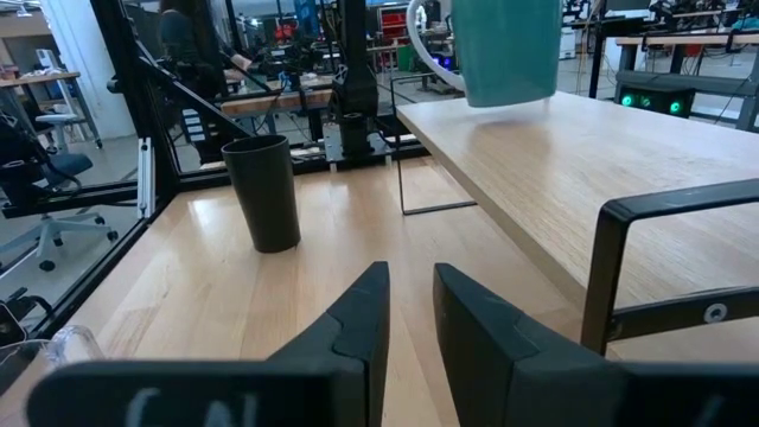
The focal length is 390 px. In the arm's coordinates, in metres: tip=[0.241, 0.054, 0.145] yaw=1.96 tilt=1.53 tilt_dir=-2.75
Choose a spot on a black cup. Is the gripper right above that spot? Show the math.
Black cup: pixel (256, 155)
Where the gripper would land: below the picture
Gap right in the picture ≈ -0.155 m
Gap up in the picture ≈ 0.329 m
Picture right, in the arm's axes = (cos(yaw), sin(yaw)) = (cos(1.96), sin(1.96)) = (-0.379, 0.925)
Picture up, in the arm's axes = (-sin(yaw), cos(yaw)) = (-0.925, -0.379)
Move = gap right * picture right + gap up * picture up = -0.155 * (-0.379, 0.925) + 0.329 * (-0.925, -0.379) = (-0.246, -0.268) m
New position = tip + move = (0.241, 0.054) + (-0.246, -0.268) = (-0.005, -0.214) m
Distance to move = sqrt((-0.246)^2 + (-0.268)^2) = 0.364 m
Lined up (within 0.02 m)? 0.364 >= 0.02, so no
